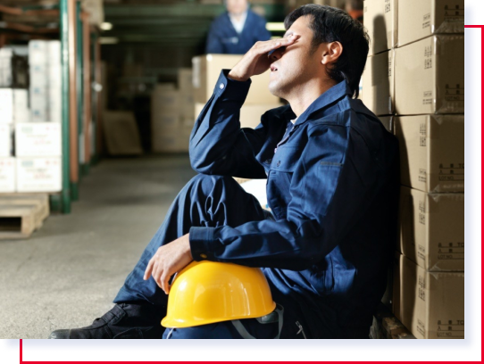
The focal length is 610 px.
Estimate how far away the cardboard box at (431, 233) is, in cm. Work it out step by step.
Endpoints: (431, 193), (431, 271)
Physical span: about 23.3 cm
Span in the image = 271 - 193 = 78 px
Distance from the camera = focal length * physical span / span in the image = 610 * 23.3 / 78 = 182.2 cm
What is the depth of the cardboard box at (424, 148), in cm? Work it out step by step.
Endpoints: (428, 115), (428, 192)
Physical span: about 22.7 cm
Span in the image = 192 - 115 = 77 px
Distance from the camera = focal length * physical span / span in the image = 610 * 22.7 / 77 = 179.8 cm
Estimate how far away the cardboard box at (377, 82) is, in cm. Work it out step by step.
Endpoints: (377, 53), (376, 115)
Physical span: about 23.5 cm
Span in the image = sqrt((377 - 376)^2 + (115 - 53)^2) = 62 px
Distance from the camera = focal length * physical span / span in the image = 610 * 23.5 / 62 = 231.2 cm
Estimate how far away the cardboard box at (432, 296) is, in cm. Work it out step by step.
Endpoints: (417, 264), (417, 338)
Physical span: about 22.3 cm
Span in the image = 338 - 264 = 74 px
Distance from the camera = focal length * physical span / span in the image = 610 * 22.3 / 74 = 183.8 cm
